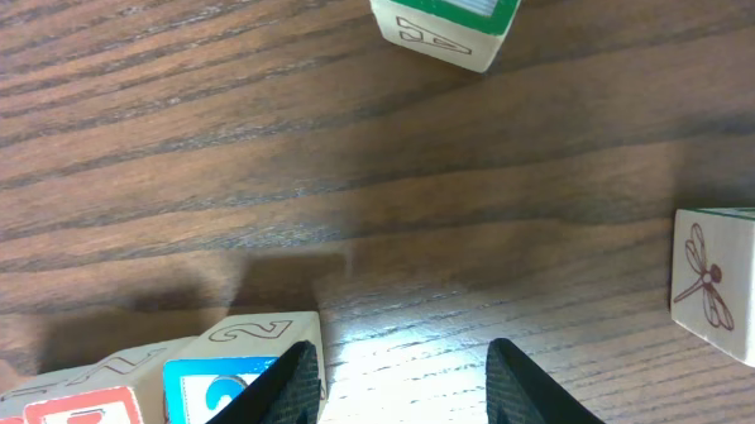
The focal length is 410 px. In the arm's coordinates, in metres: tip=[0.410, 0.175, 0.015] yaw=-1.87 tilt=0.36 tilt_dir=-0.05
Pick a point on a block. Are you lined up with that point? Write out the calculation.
Block: at (739, 246)
Where the gripper would land: (405, 332)
Gap right in the picture ≈ 0.072 m
Gap up in the picture ≈ 0.031 m
Picture right, in the arm's axes = (cos(yaw), sin(yaw)) = (cos(-1.87), sin(-1.87)) = (-0.295, -0.956)
Picture up, in the arm's axes = (-sin(yaw), cos(yaw)) = (0.956, -0.295)
Move = gap right × picture right + gap up × picture up = 0.072 × (-0.295, -0.956) + 0.031 × (0.956, -0.295) = (0.008, -0.078) m
Target = tip + move = (0.410, 0.175) + (0.008, -0.078) = (0.418, 0.097) m
Length of the move = √(0.008² + (-0.078)²) = 0.078 m
Lined up (within 0.02 m)? 0.078 ≥ 0.02, so no
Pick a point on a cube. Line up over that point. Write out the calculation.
Cube: at (230, 355)
Where the gripper would land: (405, 332)
Gap right in the picture ≈ -0.038 m
Gap up in the picture ≈ 0.004 m
Picture right, in the arm's axes = (cos(yaw), sin(yaw)) = (cos(-1.87), sin(-1.87)) = (-0.295, -0.956)
Picture up, in the arm's axes = (-sin(yaw), cos(yaw)) = (0.956, -0.295)
Move = gap right × picture right + gap up × picture up = -0.038 × (-0.295, -0.956) + 0.004 × (0.956, -0.295) = (0.015, 0.035) m
Target = tip + move = (0.410, 0.175) + (0.015, 0.035) = (0.425, 0.210) m
Length of the move = √(0.015² + 0.035²) = 0.038 m
Lined up before moving (within 0.02 m)? 0.038 ≥ 0.02, so no
